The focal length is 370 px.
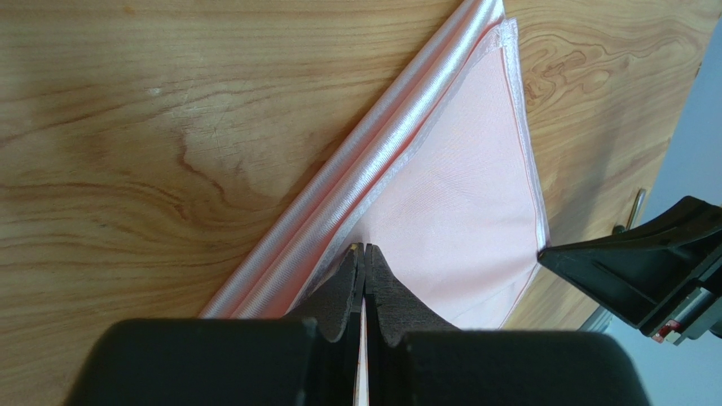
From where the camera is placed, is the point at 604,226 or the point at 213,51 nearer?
the point at 213,51

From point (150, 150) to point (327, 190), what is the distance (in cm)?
5.7

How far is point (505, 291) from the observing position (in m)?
0.277

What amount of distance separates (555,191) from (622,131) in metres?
0.123

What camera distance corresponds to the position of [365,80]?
0.420ft

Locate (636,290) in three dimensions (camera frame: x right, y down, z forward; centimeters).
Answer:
(19.7, 6.1, 26.4)

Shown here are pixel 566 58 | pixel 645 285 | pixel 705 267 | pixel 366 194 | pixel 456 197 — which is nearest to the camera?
pixel 366 194

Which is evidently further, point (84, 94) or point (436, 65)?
point (436, 65)

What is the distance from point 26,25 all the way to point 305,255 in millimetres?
92

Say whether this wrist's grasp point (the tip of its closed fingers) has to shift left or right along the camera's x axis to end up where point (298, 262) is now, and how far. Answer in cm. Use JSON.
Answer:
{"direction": "left", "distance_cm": 2.4}

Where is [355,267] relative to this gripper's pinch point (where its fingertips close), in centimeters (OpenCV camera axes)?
(-0.3, 0.0, -3.4)

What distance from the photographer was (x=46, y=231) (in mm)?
84

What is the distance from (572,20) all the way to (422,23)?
12.4cm

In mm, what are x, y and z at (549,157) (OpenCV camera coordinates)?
(126, -34, 251)

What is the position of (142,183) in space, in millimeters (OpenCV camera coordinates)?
(-58, -6, 94)

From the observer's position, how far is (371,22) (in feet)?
0.398

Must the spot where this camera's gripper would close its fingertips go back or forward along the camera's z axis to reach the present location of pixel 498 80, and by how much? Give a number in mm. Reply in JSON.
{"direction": "forward", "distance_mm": 27}

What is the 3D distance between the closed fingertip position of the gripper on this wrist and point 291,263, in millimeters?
32

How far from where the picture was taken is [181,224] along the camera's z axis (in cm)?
10.4

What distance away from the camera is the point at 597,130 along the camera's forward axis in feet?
0.966

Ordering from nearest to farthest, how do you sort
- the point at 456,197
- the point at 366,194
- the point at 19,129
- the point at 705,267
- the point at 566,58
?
the point at 19,129 → the point at 366,194 → the point at 456,197 → the point at 566,58 → the point at 705,267

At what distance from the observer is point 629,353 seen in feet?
2.257

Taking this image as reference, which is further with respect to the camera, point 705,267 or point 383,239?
point 705,267

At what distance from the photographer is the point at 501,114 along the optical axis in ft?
0.616

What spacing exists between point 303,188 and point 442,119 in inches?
2.78

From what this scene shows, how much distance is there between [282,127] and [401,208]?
6.8cm

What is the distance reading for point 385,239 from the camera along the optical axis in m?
0.162
